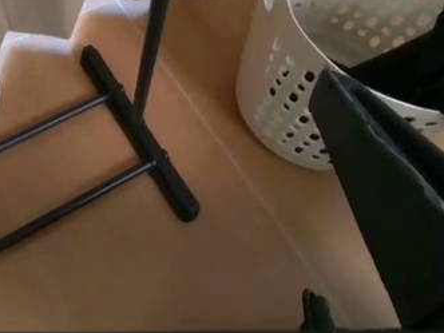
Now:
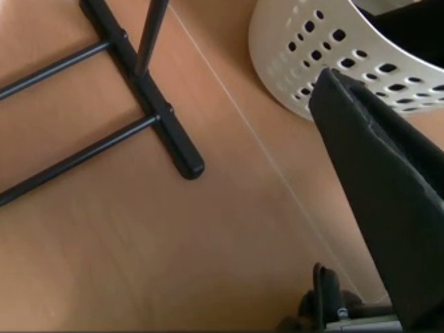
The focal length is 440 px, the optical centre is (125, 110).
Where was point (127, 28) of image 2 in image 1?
[124, 83]
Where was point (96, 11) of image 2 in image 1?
[96, 68]
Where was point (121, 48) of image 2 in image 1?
[118, 101]
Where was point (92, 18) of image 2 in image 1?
[92, 74]
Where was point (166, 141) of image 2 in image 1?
[162, 185]
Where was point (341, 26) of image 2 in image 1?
[310, 68]
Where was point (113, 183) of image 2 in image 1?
[112, 226]
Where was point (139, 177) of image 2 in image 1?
[137, 219]
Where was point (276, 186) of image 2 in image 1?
[268, 227]
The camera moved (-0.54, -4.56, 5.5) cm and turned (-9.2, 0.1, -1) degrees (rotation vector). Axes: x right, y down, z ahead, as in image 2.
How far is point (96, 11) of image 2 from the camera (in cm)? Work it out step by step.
In image 1: (96, 68)
Lens distortion: small
With the camera's turn undone = (96, 68) rotated by (9.2, -0.1, 1) degrees = (96, -6)
Shift in y = -6 - 11 = -17 px
Pixels from centre = -6 - 110 = -116 px
Depth = (focal length * move down - pixels from centre * move ahead) / shift = (440 * (-4.56) - (-116) * 5.5) / (-17) = (-2006.4 - (-638)) / (-17) = -1368.4 / (-17) = 80.5 cm
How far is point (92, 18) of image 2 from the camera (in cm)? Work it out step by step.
In image 1: (92, 74)
Lens distortion: small
With the camera's turn undone = (92, 74) rotated by (9.2, -0.1, 1) degrees = (92, 1)
Shift in y = 1 - 18 = -17 px
Pixels from centre = 1 - 110 = -109 px
Depth = (focal length * move down - pixels from centre * move ahead) / shift = (440 * (-4.56) - (-109) * 5.5) / (-17) = (-2006.4 - (-599.5)) / (-17) = -1406.9 / (-17) = 82.8 cm
